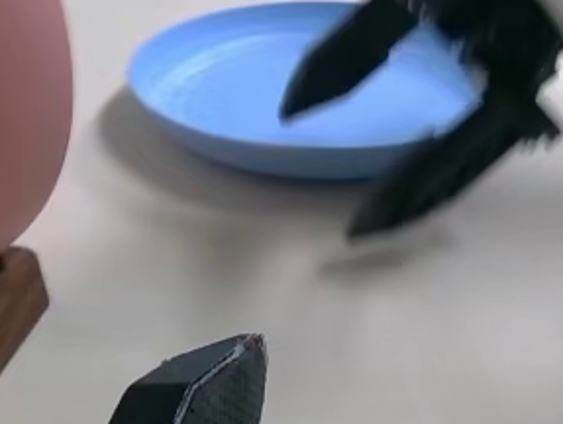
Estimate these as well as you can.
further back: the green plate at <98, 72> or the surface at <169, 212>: No green plate visible
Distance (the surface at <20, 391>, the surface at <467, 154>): 173 millimetres
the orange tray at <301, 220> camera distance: Not visible
